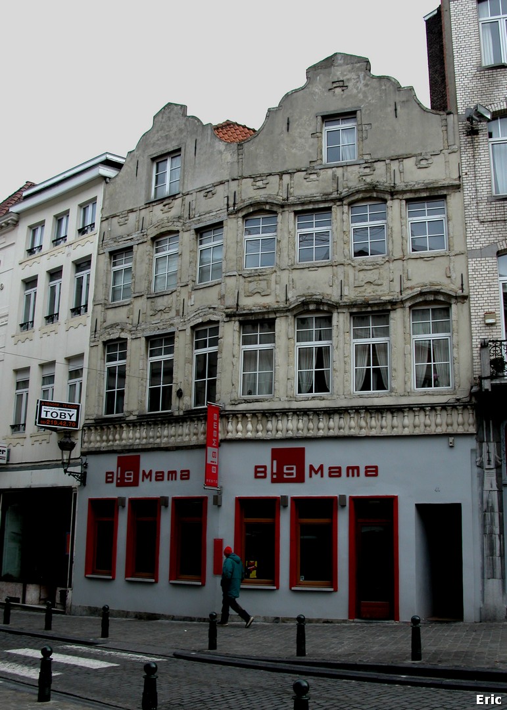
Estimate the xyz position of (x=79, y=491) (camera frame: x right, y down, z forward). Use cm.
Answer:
(-504, 396, 2291)

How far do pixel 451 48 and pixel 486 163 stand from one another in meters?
3.56

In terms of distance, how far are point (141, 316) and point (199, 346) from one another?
2413 millimetres

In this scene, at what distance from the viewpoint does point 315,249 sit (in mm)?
20312

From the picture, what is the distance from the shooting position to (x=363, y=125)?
20.4 metres

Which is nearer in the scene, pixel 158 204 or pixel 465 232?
pixel 465 232

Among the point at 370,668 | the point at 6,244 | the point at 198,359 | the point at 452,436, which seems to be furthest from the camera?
the point at 6,244

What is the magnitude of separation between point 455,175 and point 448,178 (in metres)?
0.19

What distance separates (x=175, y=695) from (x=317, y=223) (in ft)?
42.9

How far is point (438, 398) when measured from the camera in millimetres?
18188

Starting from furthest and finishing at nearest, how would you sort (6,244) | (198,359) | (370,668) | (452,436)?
(6,244) → (198,359) → (452,436) → (370,668)

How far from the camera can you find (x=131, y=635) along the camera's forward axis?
17000mm

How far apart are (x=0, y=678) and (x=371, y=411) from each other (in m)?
10.0

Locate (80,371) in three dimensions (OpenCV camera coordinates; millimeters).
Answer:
(-5355, 499, 24453)

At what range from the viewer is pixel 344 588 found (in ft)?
59.1

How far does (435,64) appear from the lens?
23.3m

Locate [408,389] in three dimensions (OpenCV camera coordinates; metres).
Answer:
(3.64, 0.81, 18.53)

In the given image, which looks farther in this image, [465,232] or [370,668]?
[465,232]

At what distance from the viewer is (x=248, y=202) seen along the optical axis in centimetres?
2108

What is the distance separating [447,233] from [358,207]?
7.96ft

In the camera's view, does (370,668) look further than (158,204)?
No

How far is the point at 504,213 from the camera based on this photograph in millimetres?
18672

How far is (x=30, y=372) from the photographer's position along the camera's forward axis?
2634cm
